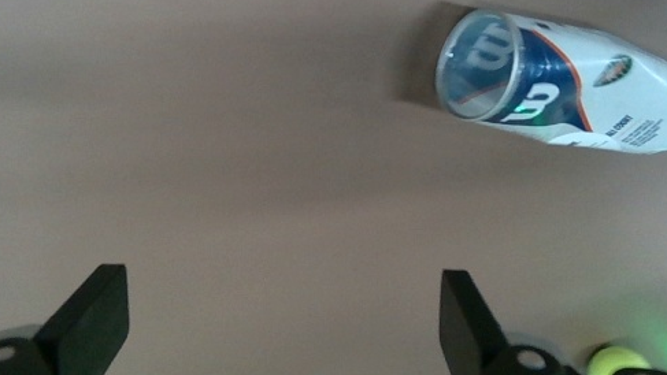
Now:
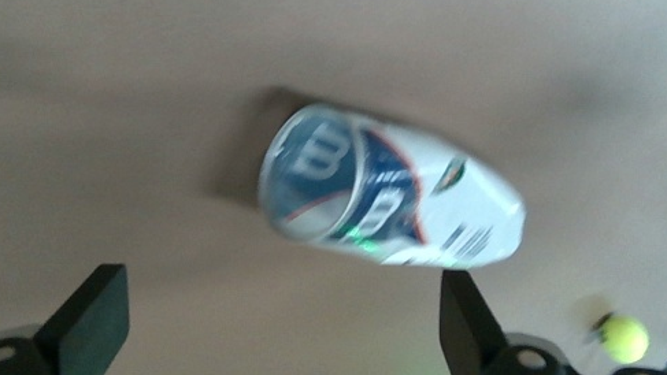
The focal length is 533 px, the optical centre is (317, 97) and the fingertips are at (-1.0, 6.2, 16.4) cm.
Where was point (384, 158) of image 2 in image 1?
[540, 51]
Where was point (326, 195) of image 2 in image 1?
[496, 83]
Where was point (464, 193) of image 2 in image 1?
[632, 86]
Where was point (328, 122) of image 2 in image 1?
[496, 22]
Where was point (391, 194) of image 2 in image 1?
[548, 84]
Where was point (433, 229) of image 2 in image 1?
[597, 117]
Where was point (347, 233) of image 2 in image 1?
[507, 115]
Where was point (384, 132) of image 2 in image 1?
[544, 29]
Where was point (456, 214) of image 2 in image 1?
[622, 105]
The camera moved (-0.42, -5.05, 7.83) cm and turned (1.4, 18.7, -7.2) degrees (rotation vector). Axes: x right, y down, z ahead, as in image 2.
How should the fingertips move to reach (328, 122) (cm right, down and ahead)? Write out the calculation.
Match in image 1: (496, 22)
Lens distortion: small
Corrected for the turn = (496, 22) rotated by (-1.4, -18.7, 7.2) degrees = (323, 50)
Disparity in y = 50 - 122 = -72 px
Pixels from centre = 50 - 97 = -47 px
Depth = (focal length · move down - pixels from centre · move ahead) / disparity = (533 · (-5.05) - (-47) · 7.83) / (-72) = (-2691.65 - (-368.01)) / (-72) = -2323.64 / (-72) = 32.3 cm
Right of the camera = (x - centre x) · depth / focal length = (328 - 317) · 32.3 / 533 = 0.7 cm
Down from the camera = (y - centre y) · depth / focal length = (122 - 97) · 32.3 / 533 = 1.5 cm
From the fingertips = (right, down, depth) - fingertips = (0.7, 1.5, 32.3) - (-1.0, 6.2, 16.4) = (1.7, -4.7, 15.9) cm
Would closing now pinch that exact spot? no
